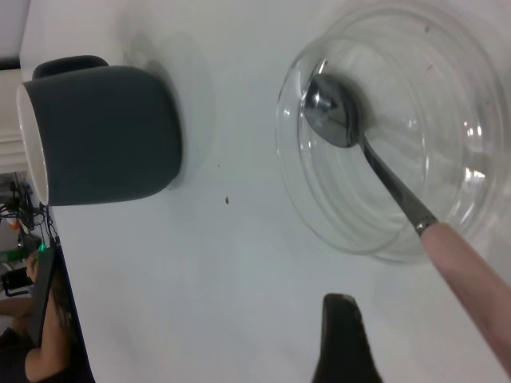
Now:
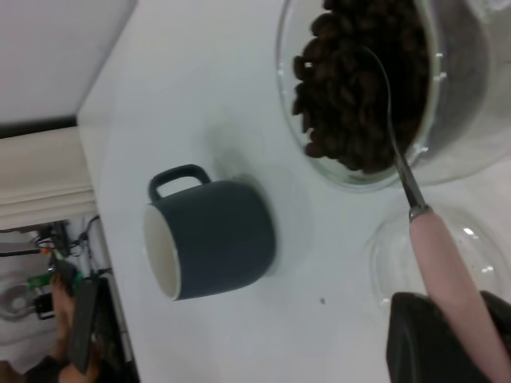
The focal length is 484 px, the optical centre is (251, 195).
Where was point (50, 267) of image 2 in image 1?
[19, 243]
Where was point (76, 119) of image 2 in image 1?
[18, 59]
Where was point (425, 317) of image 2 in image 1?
on the gripper
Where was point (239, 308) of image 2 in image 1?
[156, 237]
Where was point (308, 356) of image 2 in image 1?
[218, 278]
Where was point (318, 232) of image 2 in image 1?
[220, 111]
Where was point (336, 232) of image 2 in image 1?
[238, 104]
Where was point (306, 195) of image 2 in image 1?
[207, 65]
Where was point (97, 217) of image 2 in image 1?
hidden
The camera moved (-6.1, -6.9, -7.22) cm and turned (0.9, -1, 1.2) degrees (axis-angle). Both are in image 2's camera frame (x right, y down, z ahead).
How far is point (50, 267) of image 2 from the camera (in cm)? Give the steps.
Same point in image 1: (19, 243)
Lens distortion: small
Corrected for the turn = (19, 243) rotated by (-0.9, 1, -1.2) degrees = (30, 255)
Parallax in x = 30 - 50 = -20 px
Pixels from centre = 30 - 251 = -221 px
Depth = (focal length * move right - pixels from centre * move ahead) / parallax = (484 * (-6.1) - (-221) * (-7.22)) / (-20) = (-2952.4 - 1595.62) / (-20) = -4548.02 / (-20) = 227.4 cm
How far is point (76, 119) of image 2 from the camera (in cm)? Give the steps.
Same point in image 1: (18, 59)
Lens distortion: small
Corrected for the turn = (18, 59) rotated by (-0.9, 1, -1.2) degrees = (27, 73)
Parallax in x = 27 - 76 = -49 px
Pixels from centre = 27 - 251 = -224 px
Depth = (focal length * move right - pixels from centre * move ahead) / parallax = (484 * (-6.1) - (-224) * (-7.22)) / (-49) = (-2952.4 - 1617.28) / (-49) = -4569.68 / (-49) = 93.3 cm
